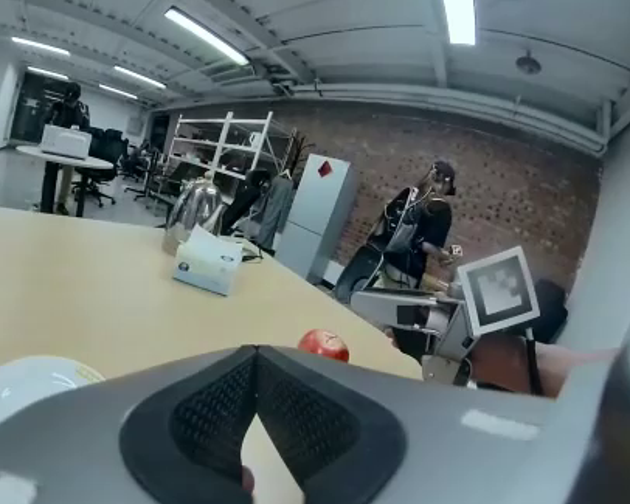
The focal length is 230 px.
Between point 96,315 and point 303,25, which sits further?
point 303,25

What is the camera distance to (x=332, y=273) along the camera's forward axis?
3.10m

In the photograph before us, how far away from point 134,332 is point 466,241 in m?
2.90

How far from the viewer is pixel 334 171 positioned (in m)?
2.47

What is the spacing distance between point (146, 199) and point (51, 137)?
279.2 centimetres

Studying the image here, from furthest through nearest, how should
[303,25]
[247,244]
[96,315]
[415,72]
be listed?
[415,72], [303,25], [247,244], [96,315]

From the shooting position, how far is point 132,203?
119.15 inches

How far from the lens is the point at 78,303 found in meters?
0.23

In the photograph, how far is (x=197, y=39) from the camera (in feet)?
7.68

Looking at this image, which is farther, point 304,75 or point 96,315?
point 304,75

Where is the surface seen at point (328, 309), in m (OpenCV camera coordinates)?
(0.038, 0.152, 0.631)

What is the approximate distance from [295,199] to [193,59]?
3.22 m

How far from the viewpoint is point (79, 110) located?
1.40m

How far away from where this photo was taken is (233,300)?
0.47m

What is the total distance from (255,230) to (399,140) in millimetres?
2290

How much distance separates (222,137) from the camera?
3.25 m

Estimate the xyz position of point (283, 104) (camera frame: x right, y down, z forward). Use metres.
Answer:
(-0.420, -2.415, 3.423)

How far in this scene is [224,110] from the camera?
158.84 inches

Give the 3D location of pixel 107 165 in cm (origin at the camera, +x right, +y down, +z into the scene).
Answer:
(-194.1, -84.3, 158.5)

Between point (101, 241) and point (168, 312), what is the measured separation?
0.30m

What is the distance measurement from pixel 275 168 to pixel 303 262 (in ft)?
5.50

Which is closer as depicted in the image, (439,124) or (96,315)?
(96,315)

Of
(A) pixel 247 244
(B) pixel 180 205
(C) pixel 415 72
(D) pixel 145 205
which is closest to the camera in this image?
(B) pixel 180 205
